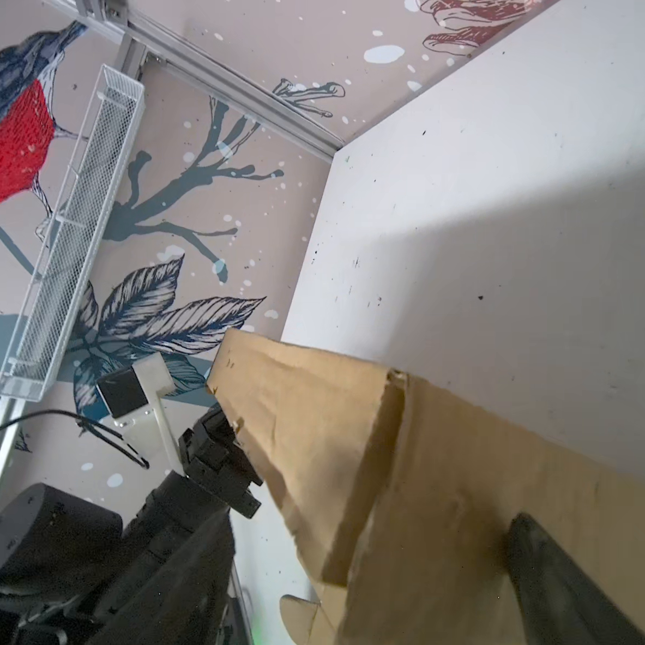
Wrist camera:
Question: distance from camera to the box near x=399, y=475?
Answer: 3.2 inches.

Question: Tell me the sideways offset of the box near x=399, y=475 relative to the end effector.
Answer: Right: 0.3 inches.

